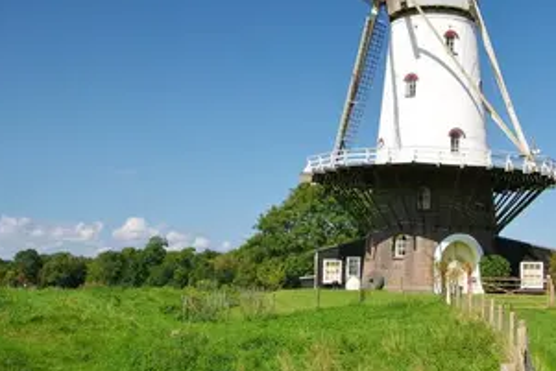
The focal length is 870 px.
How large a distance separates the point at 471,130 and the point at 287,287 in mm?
19666

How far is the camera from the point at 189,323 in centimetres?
2566

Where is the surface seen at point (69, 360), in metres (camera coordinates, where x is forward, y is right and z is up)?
(22.08, -4.96, -4.19)

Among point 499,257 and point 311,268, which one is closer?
point 499,257

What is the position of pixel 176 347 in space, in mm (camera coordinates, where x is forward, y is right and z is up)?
(21682, -2389, -3878)

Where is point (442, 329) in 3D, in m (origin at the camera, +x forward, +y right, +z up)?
(19.39, 3.68, -3.22)

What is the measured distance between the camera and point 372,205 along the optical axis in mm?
40194

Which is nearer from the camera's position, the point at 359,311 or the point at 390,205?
the point at 359,311

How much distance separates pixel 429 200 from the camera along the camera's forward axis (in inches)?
1533

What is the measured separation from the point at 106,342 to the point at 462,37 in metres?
24.0

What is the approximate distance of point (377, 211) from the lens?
131 ft

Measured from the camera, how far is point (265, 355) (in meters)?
20.8

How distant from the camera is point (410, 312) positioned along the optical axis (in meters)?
25.1

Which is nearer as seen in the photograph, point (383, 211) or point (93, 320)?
point (93, 320)

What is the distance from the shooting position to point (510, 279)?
3546 centimetres

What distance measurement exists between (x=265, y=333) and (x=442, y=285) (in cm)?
1568

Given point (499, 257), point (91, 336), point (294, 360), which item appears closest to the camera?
point (294, 360)

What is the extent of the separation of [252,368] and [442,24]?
24.4m

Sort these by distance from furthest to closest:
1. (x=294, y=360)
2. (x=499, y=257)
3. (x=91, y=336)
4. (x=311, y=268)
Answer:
(x=311, y=268) → (x=499, y=257) → (x=91, y=336) → (x=294, y=360)

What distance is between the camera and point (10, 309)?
26.0m

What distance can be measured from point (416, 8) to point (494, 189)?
9341mm

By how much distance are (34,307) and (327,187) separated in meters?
18.7

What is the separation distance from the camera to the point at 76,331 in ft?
79.5
